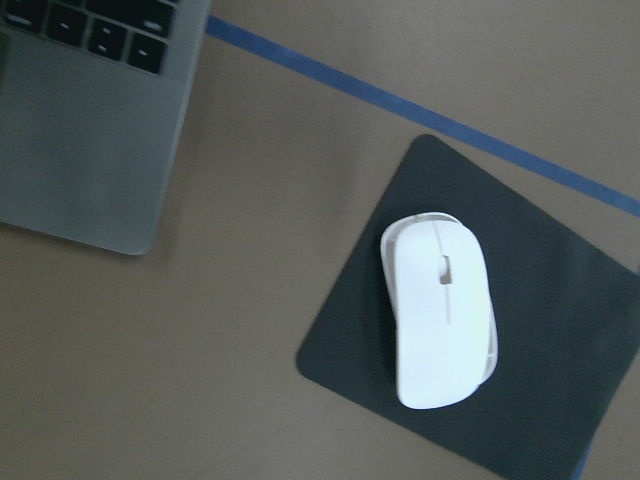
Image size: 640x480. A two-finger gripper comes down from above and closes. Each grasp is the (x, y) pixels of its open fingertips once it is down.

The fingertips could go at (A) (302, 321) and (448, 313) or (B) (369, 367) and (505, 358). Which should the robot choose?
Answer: B

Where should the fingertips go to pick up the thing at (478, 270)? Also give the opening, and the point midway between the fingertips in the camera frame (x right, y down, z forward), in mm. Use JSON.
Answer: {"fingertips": [[376, 324], [498, 289]], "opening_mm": 79, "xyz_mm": [70, 38, 275]}

